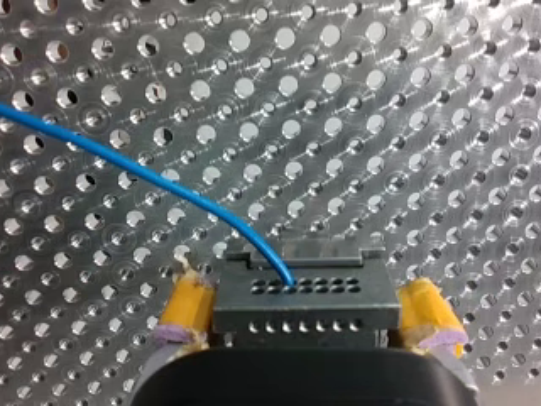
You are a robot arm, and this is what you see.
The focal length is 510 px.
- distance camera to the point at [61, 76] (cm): 23.5
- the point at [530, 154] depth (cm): 24.1
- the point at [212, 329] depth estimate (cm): 12.7
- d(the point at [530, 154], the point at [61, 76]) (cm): 22.1
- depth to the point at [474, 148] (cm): 24.1
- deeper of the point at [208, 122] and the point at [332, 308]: point at [208, 122]
